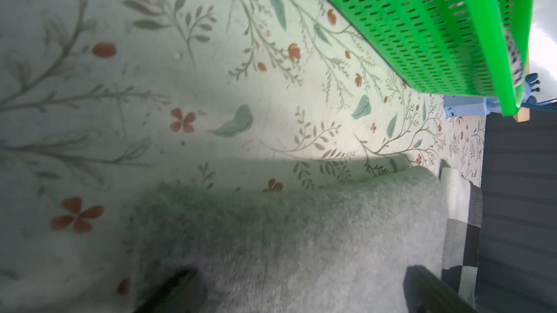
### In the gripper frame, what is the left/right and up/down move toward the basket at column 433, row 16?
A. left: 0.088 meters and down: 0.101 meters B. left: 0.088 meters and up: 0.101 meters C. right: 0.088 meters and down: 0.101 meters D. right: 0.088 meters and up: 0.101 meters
D

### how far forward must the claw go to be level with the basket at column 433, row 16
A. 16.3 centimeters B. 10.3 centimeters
B

